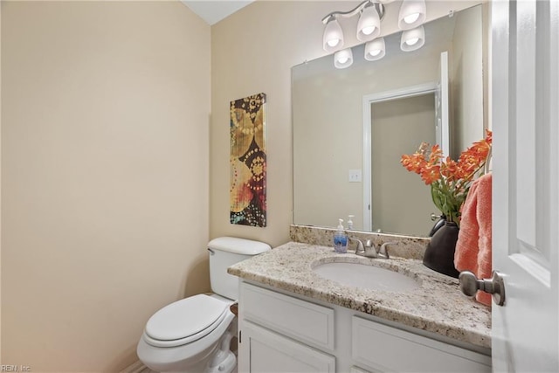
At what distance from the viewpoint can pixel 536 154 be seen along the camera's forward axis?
0.33 m

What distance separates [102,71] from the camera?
4.17 ft

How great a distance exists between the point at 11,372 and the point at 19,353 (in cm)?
7

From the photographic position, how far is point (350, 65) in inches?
50.3

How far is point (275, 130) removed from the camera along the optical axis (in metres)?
1.54

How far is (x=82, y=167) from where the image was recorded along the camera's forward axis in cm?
120

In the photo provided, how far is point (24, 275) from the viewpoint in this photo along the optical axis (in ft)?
3.37

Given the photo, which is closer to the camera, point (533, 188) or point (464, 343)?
point (533, 188)

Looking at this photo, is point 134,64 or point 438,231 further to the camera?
point 134,64

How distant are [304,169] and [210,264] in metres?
0.89

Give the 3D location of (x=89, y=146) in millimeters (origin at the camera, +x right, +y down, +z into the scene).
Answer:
(-981, -208, 1223)

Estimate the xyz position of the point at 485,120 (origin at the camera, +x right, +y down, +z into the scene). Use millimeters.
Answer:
(822, -262, 946)

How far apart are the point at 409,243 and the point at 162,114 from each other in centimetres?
160

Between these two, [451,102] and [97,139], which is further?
[97,139]

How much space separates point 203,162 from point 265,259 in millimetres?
1041

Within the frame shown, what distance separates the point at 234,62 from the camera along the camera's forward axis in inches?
68.2

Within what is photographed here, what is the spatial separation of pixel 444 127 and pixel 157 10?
1.80 m

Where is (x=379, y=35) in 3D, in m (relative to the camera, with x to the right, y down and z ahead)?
(0.50, -0.76, 1.19)

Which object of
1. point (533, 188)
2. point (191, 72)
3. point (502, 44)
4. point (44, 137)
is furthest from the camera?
point (191, 72)

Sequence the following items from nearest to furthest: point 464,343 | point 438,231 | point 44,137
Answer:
point 464,343 < point 438,231 < point 44,137

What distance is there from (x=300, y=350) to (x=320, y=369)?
8 centimetres

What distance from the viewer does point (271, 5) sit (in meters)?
1.55

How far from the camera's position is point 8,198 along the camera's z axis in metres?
0.98
